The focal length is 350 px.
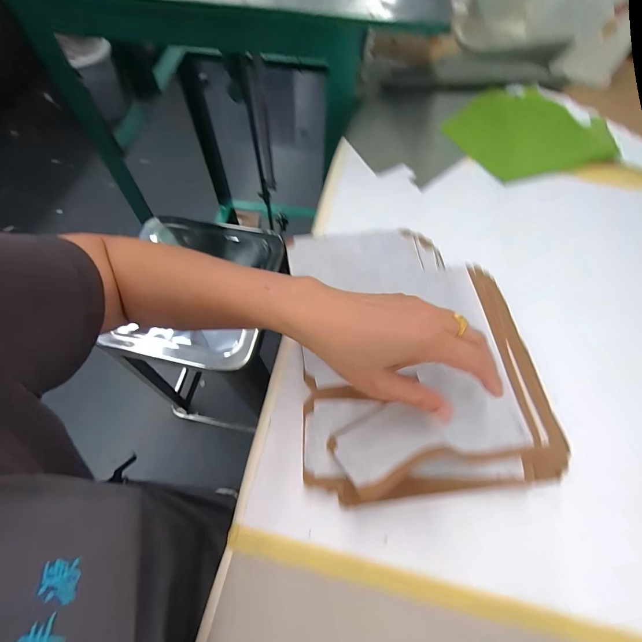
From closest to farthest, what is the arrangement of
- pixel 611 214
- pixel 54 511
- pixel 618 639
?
pixel 54 511 < pixel 618 639 < pixel 611 214

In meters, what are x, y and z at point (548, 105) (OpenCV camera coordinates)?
(0.327, -0.311, 0.503)

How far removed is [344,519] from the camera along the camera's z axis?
0.276 m

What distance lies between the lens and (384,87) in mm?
504

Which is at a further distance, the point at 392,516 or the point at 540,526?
the point at 540,526

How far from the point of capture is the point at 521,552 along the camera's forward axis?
454 millimetres

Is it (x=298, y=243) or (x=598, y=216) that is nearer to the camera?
(x=298, y=243)

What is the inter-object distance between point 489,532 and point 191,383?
885mm

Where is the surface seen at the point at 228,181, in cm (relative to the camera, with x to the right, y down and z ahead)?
(-30.5, -45.8, 114.4)

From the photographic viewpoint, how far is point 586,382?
19.04 inches

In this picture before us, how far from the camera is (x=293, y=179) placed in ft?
3.951

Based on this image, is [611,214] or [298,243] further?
[611,214]

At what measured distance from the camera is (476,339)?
0.243 meters

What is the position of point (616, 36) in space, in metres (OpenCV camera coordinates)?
(0.433, -0.416, 0.510)

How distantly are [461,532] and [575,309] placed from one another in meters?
0.351

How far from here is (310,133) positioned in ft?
3.395

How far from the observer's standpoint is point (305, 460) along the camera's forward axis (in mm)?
278

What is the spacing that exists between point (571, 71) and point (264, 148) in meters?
0.757

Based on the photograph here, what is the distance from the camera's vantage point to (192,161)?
1.189 meters

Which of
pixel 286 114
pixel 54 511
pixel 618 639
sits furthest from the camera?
pixel 286 114

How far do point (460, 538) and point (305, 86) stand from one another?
0.984 m

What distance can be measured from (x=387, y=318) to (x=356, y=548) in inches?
7.21

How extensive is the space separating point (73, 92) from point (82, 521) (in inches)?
27.00
